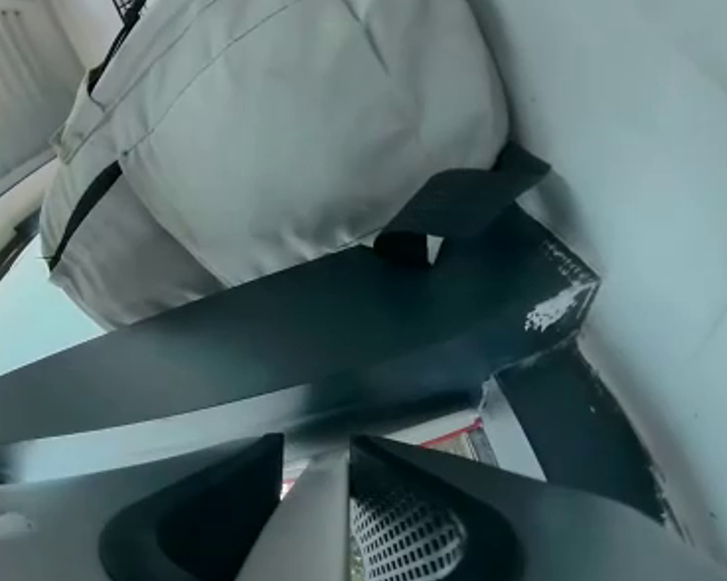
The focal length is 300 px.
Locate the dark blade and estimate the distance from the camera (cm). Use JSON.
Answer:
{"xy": [228, 360], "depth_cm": 13.4}

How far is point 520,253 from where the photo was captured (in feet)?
0.46

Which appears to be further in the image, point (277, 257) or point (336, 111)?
point (277, 257)

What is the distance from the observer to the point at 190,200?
14.3cm

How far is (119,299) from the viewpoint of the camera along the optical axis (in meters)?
0.18

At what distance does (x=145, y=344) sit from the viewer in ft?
0.49

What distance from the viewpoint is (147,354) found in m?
0.14

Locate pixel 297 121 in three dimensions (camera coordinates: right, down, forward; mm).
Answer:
(-27, -75, 118)

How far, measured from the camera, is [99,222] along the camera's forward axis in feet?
0.48

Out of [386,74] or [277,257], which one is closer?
[386,74]

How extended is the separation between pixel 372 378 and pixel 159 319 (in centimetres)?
13.8

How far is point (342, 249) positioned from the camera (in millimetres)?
167

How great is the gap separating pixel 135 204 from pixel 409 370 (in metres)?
0.18

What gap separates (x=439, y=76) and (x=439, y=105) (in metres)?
0.01

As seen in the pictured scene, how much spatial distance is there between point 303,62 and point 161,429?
0.604ft

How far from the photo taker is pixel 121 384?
0.433ft

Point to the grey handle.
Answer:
(301, 578)

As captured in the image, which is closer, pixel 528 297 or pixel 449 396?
pixel 528 297

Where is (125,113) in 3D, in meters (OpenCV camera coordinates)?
(-0.130, -0.101, 0.121)
